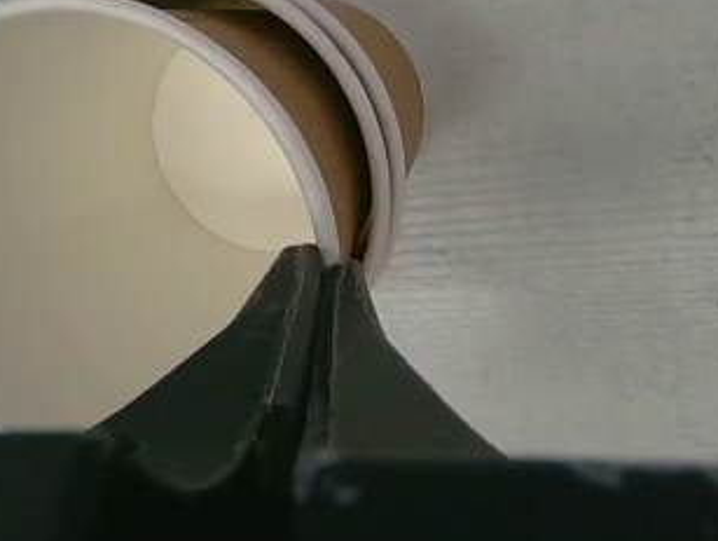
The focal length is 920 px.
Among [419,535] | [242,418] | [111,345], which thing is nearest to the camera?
[419,535]

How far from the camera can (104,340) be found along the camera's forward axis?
0.194 metres

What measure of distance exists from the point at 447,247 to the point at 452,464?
0.253 meters

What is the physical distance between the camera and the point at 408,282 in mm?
292

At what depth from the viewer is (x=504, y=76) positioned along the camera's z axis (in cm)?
26.3

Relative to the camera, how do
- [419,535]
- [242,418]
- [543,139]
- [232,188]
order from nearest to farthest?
[419,535] < [242,418] < [232,188] < [543,139]

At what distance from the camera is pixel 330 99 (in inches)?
6.72

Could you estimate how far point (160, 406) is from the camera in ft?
0.284

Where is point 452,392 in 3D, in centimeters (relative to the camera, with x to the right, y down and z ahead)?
(3.0, 3.8, 30.1)

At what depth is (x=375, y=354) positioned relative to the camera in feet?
0.332

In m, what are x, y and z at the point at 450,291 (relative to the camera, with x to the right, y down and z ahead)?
(0.028, 0.006, 0.290)

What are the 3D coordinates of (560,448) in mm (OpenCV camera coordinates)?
(63, 55, 297)

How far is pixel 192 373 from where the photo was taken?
9.5 cm

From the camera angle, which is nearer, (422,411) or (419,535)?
(419,535)

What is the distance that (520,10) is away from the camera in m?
0.256

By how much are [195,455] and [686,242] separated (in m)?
0.221

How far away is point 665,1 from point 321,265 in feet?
0.516

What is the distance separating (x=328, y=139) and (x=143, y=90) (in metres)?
0.069

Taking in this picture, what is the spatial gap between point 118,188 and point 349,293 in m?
0.105

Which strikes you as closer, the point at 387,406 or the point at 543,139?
the point at 387,406

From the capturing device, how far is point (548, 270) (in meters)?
0.279

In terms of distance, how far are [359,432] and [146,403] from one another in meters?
0.021

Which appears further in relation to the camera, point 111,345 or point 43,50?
point 111,345
